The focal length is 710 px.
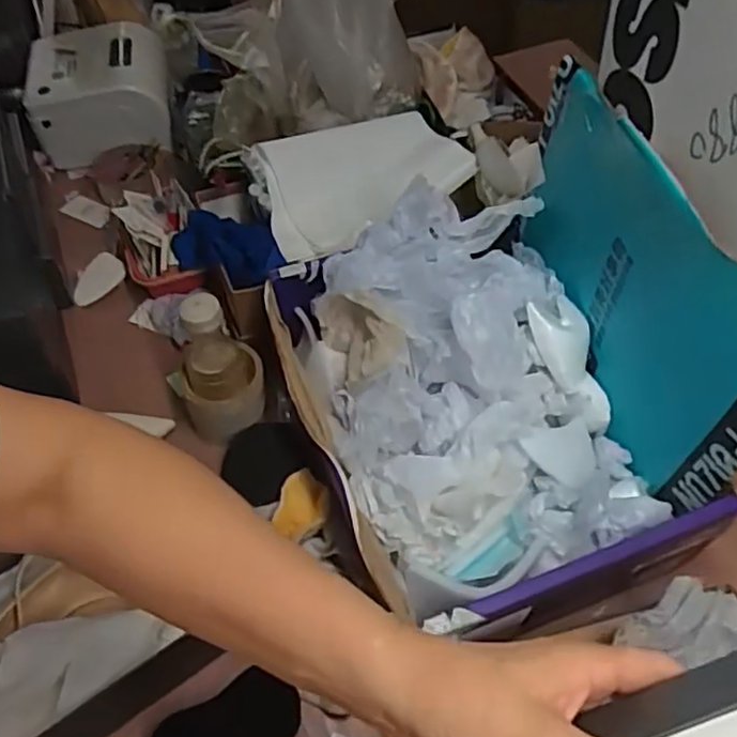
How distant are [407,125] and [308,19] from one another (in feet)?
0.544

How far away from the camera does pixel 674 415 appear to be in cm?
69.6

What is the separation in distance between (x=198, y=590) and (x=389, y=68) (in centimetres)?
75.1

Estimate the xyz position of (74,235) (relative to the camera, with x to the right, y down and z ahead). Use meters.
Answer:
(-0.404, -0.182, 0.974)

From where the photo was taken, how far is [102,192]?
0.982 m

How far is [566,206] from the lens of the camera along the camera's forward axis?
70.9cm

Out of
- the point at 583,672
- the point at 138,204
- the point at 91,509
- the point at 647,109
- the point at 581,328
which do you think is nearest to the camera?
the point at 583,672

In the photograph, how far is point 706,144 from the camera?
0.499 m

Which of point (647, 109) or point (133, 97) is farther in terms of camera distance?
point (133, 97)

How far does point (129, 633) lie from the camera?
569 mm

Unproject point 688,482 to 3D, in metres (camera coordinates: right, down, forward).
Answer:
(0.284, 0.102, 0.626)

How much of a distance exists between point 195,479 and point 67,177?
2.707 ft

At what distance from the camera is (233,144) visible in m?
0.884

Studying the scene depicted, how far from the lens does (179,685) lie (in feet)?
2.027

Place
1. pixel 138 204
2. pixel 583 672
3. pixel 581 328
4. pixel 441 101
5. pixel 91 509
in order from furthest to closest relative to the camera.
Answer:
pixel 441 101, pixel 138 204, pixel 581 328, pixel 91 509, pixel 583 672

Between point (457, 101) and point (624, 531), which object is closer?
point (624, 531)

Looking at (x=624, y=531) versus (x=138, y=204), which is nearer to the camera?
(x=624, y=531)

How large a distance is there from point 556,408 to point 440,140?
38.3cm

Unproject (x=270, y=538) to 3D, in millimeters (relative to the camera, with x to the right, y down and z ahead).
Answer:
(-48, 83, 345)

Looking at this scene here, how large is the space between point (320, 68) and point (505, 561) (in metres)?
0.615

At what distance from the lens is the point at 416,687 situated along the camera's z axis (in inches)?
11.36

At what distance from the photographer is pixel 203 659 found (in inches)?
24.59

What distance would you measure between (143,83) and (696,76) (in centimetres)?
71.4
